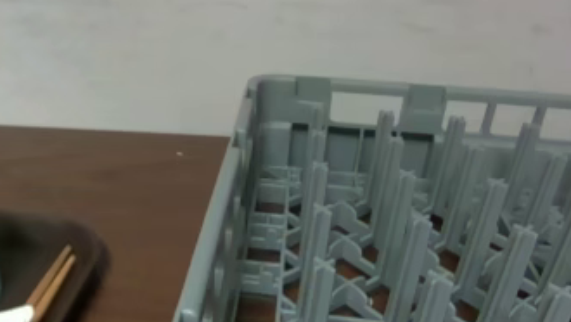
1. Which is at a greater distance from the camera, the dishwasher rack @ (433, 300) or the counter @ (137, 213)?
counter
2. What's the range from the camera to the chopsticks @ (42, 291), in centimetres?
33.6
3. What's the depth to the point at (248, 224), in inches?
16.1
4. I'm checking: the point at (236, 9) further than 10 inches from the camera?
yes
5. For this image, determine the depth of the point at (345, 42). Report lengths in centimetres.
57.9
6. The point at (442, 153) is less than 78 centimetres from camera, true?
yes
